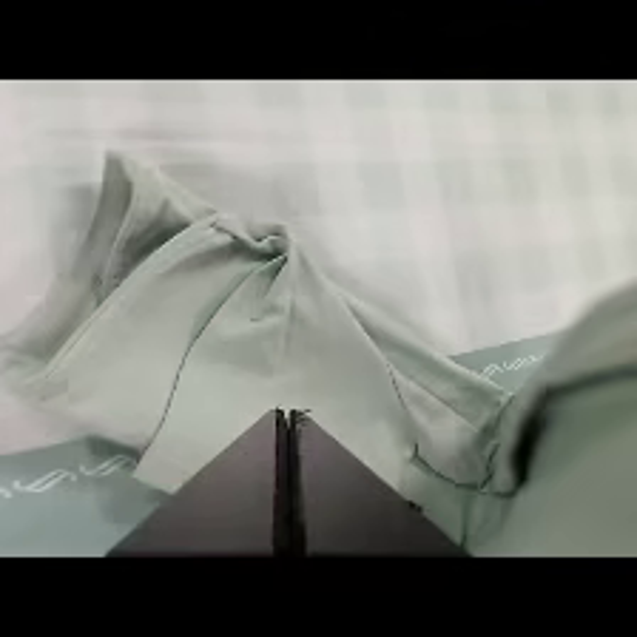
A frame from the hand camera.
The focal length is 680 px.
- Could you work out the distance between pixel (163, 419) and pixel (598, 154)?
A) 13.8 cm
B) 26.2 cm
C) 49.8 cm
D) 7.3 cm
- C)
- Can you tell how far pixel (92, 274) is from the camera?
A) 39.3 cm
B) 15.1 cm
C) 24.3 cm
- A)
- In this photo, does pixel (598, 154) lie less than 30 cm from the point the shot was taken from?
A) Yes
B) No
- B)
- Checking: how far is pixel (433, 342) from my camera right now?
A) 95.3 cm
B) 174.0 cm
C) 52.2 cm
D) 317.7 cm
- C)
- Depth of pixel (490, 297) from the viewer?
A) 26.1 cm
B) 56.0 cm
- B)
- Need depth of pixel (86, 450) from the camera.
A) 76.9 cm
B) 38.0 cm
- B)
